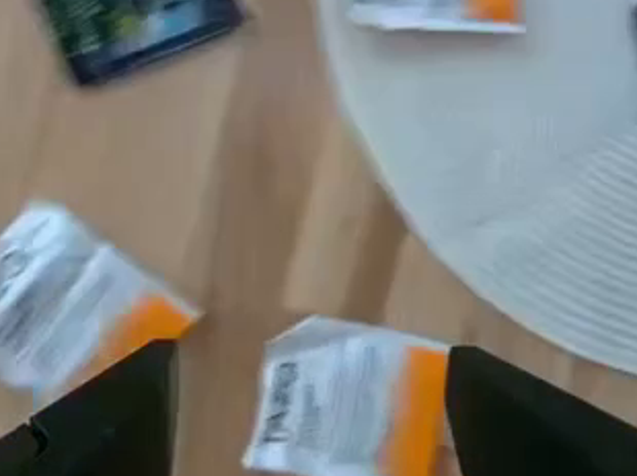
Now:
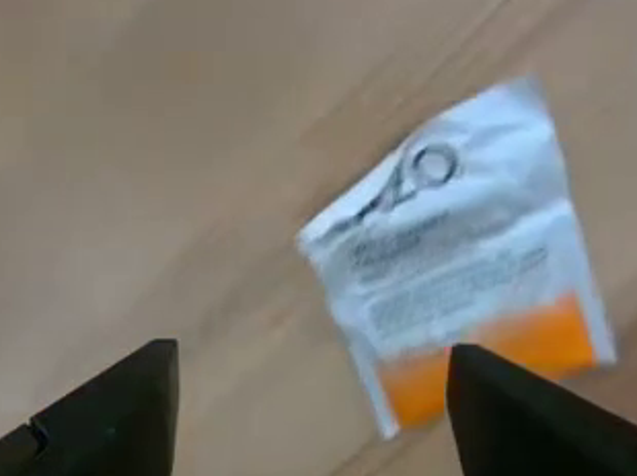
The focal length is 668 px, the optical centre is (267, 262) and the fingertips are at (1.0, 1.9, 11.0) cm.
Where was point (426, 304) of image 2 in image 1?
[61, 344]
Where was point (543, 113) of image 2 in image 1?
[56, 208]
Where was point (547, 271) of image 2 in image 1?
[120, 286]
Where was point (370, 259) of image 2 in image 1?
[8, 335]
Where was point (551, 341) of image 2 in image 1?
[153, 324]
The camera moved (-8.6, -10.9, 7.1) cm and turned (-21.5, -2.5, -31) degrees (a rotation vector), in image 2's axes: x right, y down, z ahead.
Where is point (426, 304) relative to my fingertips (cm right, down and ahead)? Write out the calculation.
Match in image 1: (61, 344)
Lens distortion: small
Without the rotation = (61, 344) rotated by (21.5, 2.5, 31) degrees = (137, -15)
Shift in y = -15 - 304 = -319 px
Pixels from centre = -15 - 262 = -277 px
Depth = (focal length * move down - pixels from centre * move ahead) / shift = (668 * (-10.9) - (-277) * 7.1) / (-319) = (-7281.2 - (-1966.7)) / (-319) = -5314.5 / (-319) = 16.7 cm
Right of the camera = (x - centre x) * depth / focal length = (426 - 267) * 16.7 / 668 = 4.0 cm
Down from the camera = (y - centre y) * depth / focal length = (304 - 262) * 16.7 / 668 = 1.1 cm
Offset = (right, down, depth) - fingertips = (4.0, 1.1, 16.7) - (1.0, 1.9, 11.0) = (3.0, -0.8, 5.7) cm
Is that point where the fingertips would close? no
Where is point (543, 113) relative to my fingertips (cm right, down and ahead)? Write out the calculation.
Match in image 1: (56, 208)
Lens distortion: small
Without the rotation = (56, 208) rotated by (21.5, 2.5, 31) degrees = (197, -163)
Shift in x = 197 - 543 = -346 px
Pixels from centre = 197 - 267 = -70 px
Depth = (focal length * move right - pixels from centre * move ahead) / shift = (668 * (-8.6) - (-70) * 7.1) / (-346) = (-5744.8 - (-497)) / (-346) = -5247.8 / (-346) = 15.2 cm
Right of the camera = (x - centre x) * depth / focal length = (543 - 267) * 15.2 / 668 = 6.3 cm
Down from the camera = (y - centre y) * depth / focal length = (113 - 262) * 15.2 / 668 = -3.4 cm
Offset = (right, down, depth) - fingertips = (6.3, -3.4, 15.2) - (1.0, 1.9, 11.0) = (5.3, -5.3, 4.2) cm
Is that point where the fingertips would close? no
